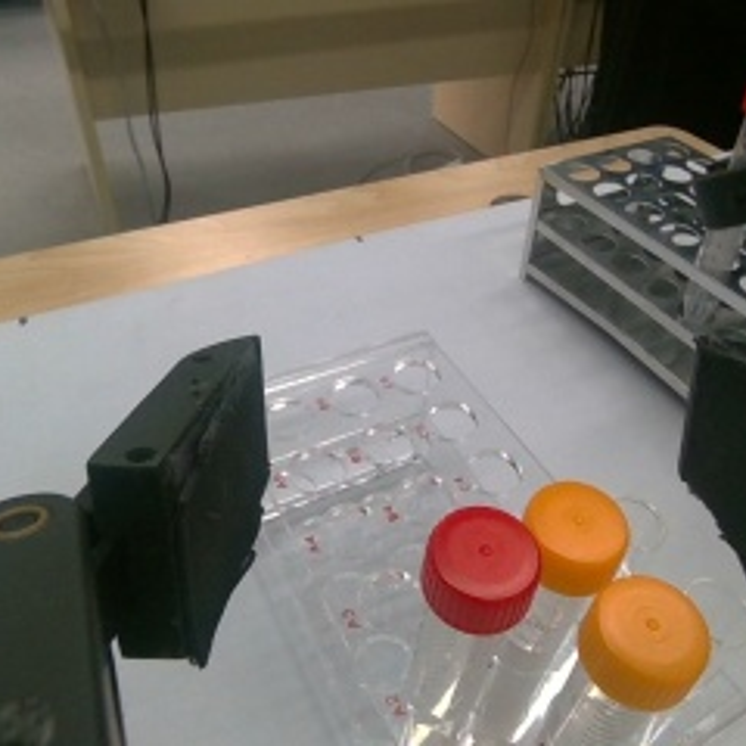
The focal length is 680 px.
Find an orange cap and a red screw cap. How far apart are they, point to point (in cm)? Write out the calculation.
Orange cap: pixel (641, 644), depth ≈ 11.4 cm
Red screw cap: pixel (483, 551), depth ≈ 11.9 cm
Offset across the image ≈ 3.0 cm
Depth offset = 11.9 - 11.4 = 0.5 cm
Distance = sqrt(offset across the image^2 + depth offset^2) = sqrt(3.0^2 + 0.5^2) = 3.0 cm
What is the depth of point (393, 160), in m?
2.16
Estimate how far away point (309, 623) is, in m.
0.24
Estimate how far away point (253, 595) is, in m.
0.25
